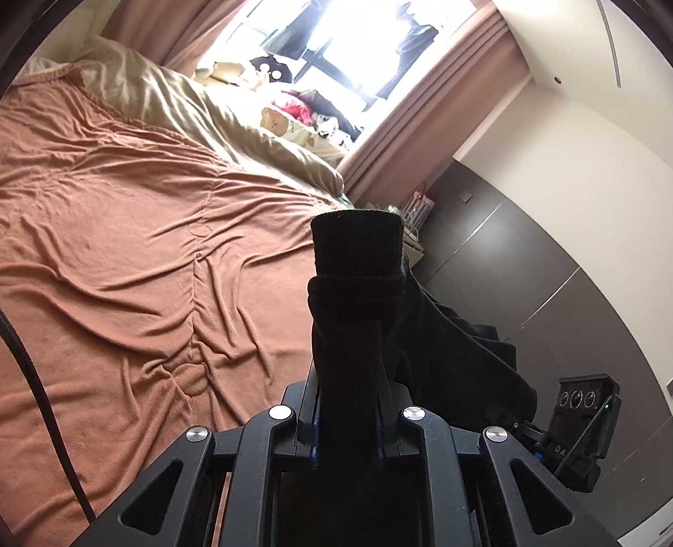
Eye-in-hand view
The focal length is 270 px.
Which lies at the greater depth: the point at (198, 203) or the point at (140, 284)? The more distant is the point at (198, 203).
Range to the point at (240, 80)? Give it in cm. 120.4 cm.
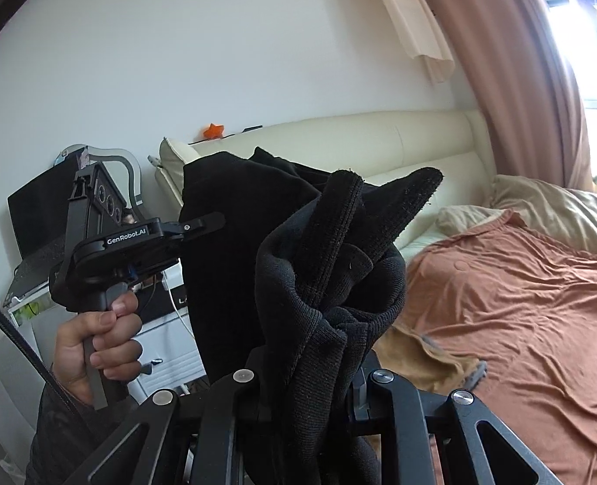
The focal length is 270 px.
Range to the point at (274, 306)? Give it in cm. 7.4 cm.
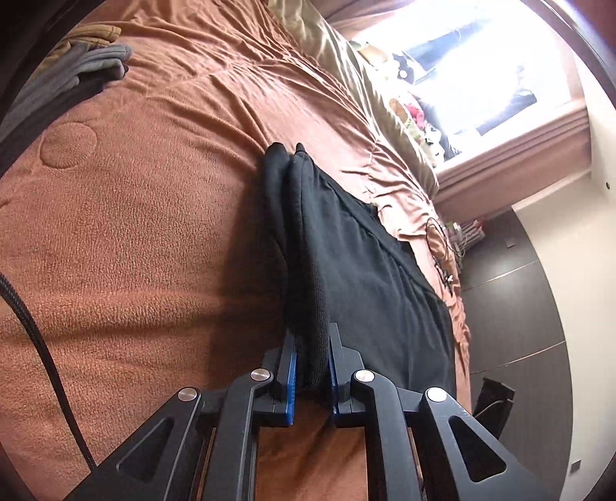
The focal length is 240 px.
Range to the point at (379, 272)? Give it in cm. 31.7 cm.
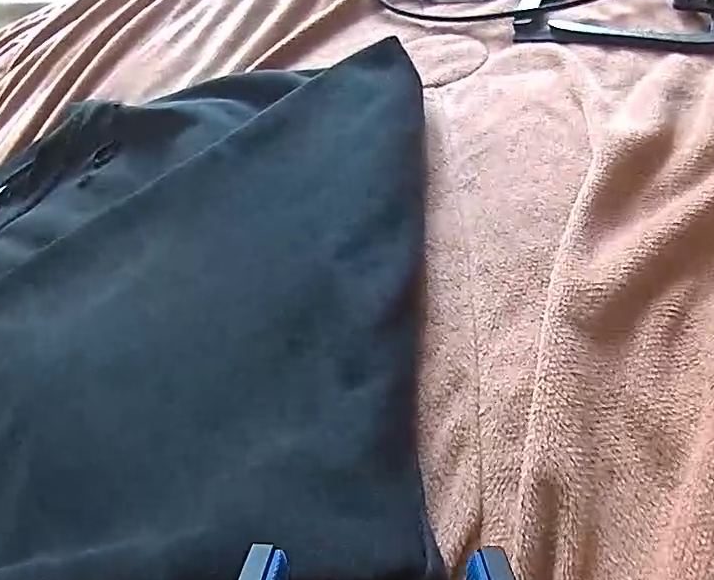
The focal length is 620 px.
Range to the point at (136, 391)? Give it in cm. 24.6 cm.
